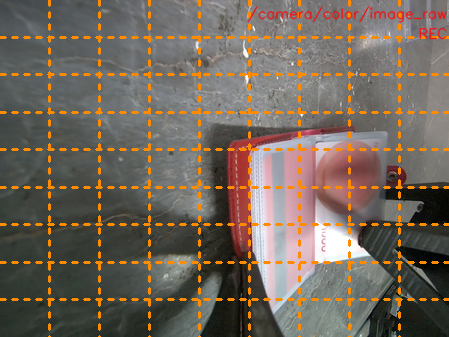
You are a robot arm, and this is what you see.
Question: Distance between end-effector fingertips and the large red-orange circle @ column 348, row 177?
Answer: Roughly 99 mm

